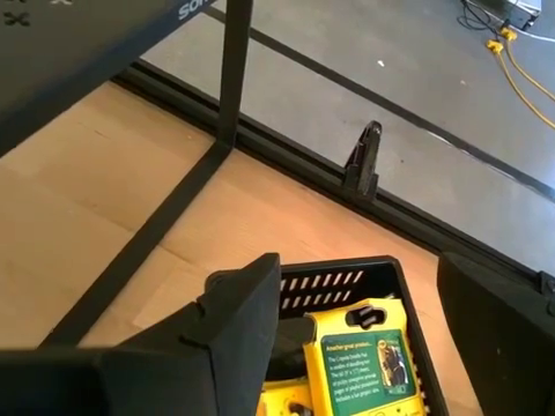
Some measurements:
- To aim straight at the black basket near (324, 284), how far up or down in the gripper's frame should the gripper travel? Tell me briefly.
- Jog 0.067 metres down.
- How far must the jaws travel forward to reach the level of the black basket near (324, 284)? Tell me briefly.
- Something like 0.099 metres.
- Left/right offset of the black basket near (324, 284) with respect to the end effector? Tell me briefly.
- About 0.014 metres to the left.
